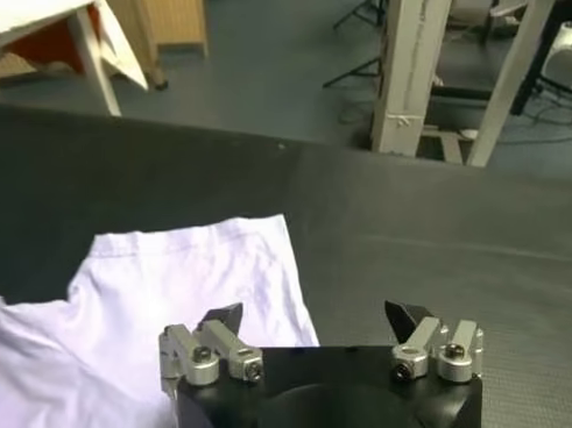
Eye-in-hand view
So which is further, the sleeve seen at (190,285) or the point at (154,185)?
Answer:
the point at (154,185)
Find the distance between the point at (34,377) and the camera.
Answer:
approximately 231 millimeters
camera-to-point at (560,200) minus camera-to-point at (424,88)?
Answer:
approximately -687 millimeters
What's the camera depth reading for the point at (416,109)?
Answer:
approximately 1061 millimeters
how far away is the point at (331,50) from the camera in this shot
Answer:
approximately 2580 millimeters
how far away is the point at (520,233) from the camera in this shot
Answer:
approximately 306 millimeters
